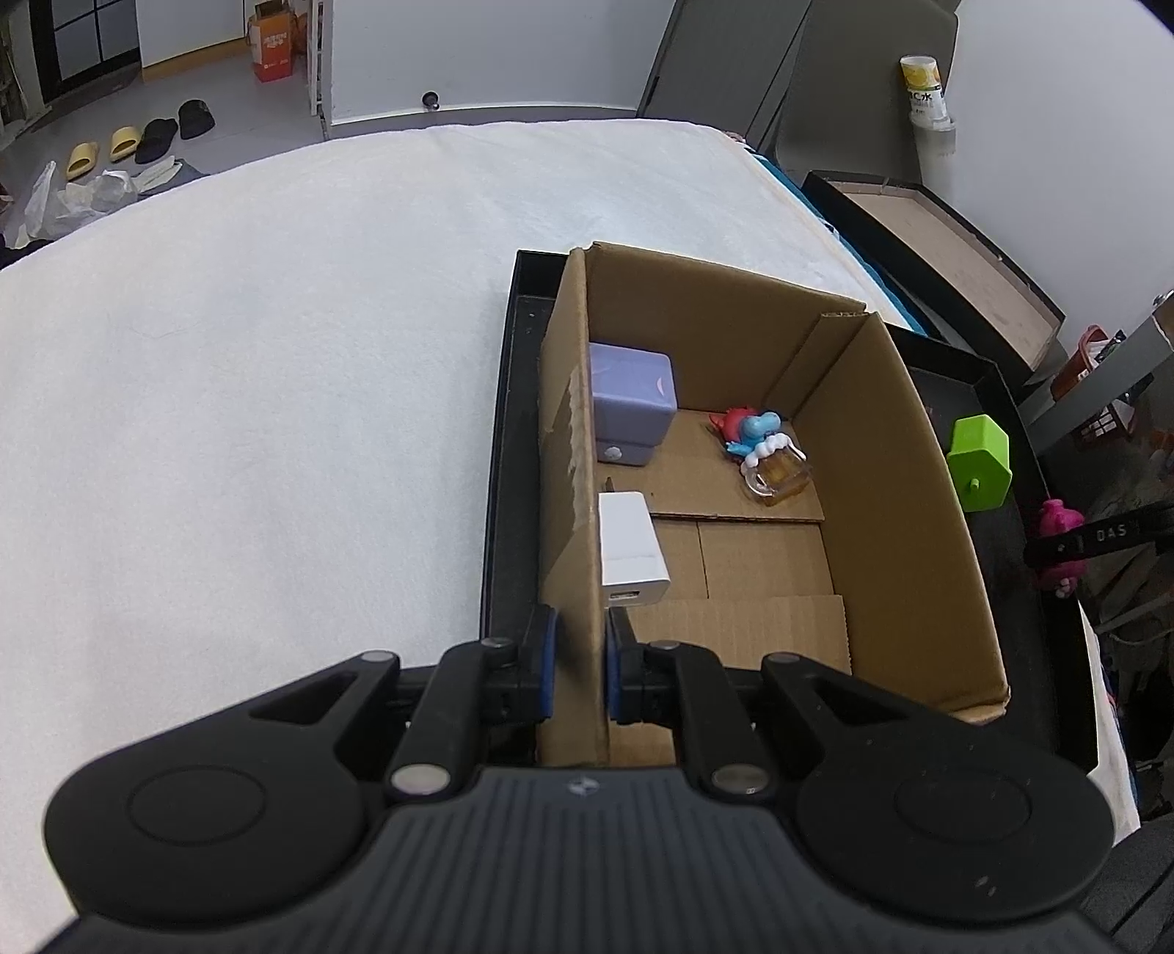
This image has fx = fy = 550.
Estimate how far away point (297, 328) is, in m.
0.284
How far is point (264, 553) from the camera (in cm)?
22.1
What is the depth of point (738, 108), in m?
1.075
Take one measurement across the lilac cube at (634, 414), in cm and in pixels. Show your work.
Actual span ≈ 5.7 cm
Opposite edges: (630, 348), (638, 465)
Span in the image = √((638 - 630)² + (465 - 348)²) = 117 px
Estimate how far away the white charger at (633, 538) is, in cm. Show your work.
Actual span ≈ 4.9 cm
Opposite edges: (632, 492), (636, 604)
Span in the image = √((636 - 632)² + (604 - 492)²) = 112 px
Distance = focal length · actual span / span in the image = 550 · 4.9 / 112 = 24.1 cm
